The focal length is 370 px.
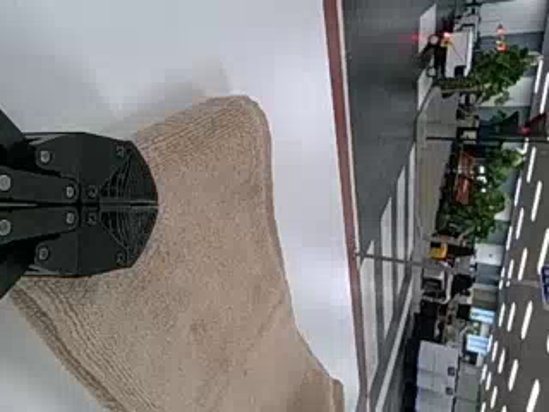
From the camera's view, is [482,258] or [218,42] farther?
[482,258]

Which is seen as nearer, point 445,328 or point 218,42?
point 218,42

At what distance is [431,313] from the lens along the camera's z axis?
26.247 ft

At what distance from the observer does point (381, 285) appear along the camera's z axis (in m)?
4.870

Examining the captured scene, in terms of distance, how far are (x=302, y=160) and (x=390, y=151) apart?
4552 mm

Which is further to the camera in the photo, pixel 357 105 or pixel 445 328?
pixel 445 328

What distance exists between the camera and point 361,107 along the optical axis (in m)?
3.395

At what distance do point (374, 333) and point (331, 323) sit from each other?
4698mm

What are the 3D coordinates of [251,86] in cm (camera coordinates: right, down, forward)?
(-1.9, -9.9, 30.7)

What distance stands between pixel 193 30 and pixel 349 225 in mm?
3291

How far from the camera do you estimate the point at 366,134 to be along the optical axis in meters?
3.641

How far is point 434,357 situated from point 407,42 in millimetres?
5992

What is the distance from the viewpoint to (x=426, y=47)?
6309 mm

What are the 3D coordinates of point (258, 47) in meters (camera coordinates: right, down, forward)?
(-0.013, -0.132, 0.309)

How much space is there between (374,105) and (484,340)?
23.194 feet

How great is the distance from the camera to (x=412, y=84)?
18.152ft

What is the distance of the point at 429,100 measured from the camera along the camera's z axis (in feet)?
22.707

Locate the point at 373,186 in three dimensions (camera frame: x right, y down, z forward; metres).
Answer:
(1.089, -0.217, 4.080)

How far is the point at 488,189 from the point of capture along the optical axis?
382.54 inches

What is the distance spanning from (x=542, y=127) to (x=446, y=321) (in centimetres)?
463.9

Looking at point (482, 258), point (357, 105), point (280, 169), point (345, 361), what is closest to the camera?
point (280, 169)

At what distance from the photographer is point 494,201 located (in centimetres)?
954.7

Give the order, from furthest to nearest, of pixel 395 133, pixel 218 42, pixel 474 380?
pixel 474 380, pixel 395 133, pixel 218 42
